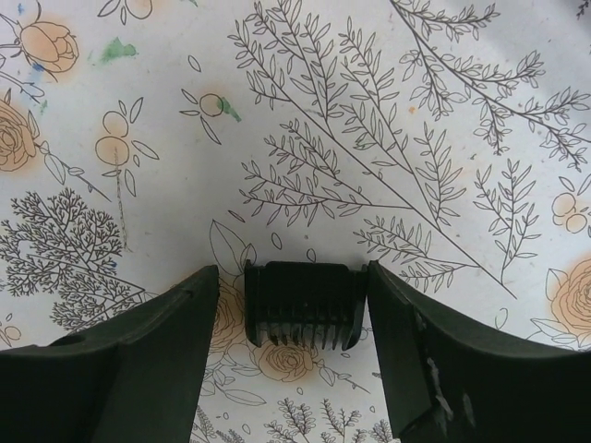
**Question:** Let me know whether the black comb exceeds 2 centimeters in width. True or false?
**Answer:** True.

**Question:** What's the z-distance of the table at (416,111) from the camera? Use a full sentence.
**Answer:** Seen from the camera, the table lies at a depth of 13.0 centimeters.

